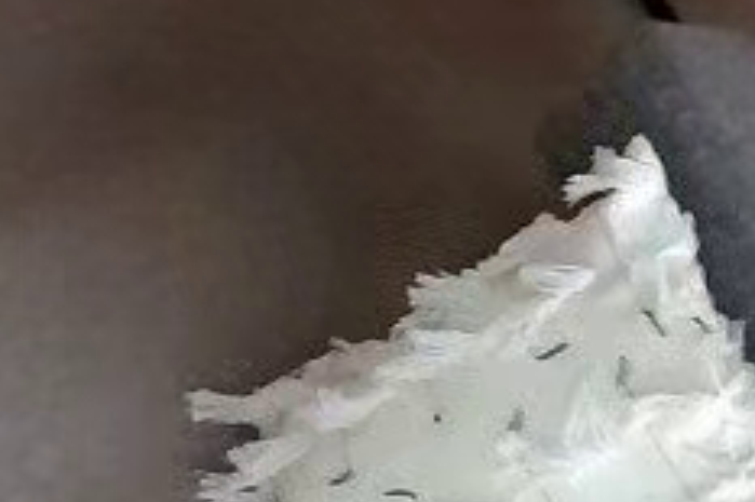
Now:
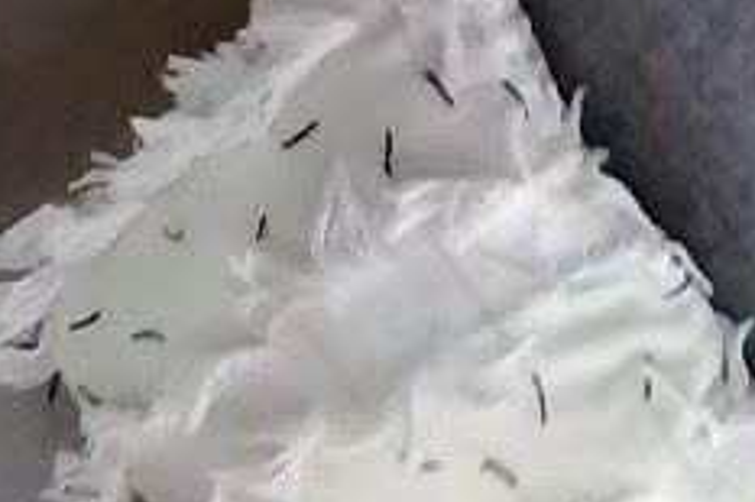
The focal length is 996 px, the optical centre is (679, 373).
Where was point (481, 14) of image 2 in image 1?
[678, 266]
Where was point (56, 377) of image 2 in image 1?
out of view
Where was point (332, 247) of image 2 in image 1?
[578, 439]
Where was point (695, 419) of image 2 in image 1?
out of view
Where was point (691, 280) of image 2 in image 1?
out of view
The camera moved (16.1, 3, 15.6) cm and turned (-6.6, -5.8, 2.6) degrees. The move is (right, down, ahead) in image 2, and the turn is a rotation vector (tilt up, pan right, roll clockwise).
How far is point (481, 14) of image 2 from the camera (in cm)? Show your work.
In image 1: (678, 266)
Lens distortion: small
With the camera's turn undone = (678, 266) rotated by (6.6, 5.8, -2.6) degrees = (773, 145)
Parallax in x = 773 - 481 = 292 px
Pixels from centre = 773 - 679 = 94 px
Depth = (focal length × move right - pixels from centre × move ahead) / parallax = (996 × 16.1 - 94 × 15.6) / 292 = (16035.6 - 1466.4) / 292 = 14569.2 / 292 = 49.9 cm
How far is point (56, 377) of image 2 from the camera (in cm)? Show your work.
In image 1: out of view, so can't triangulate
Depth by eye ≈ 61.2 cm
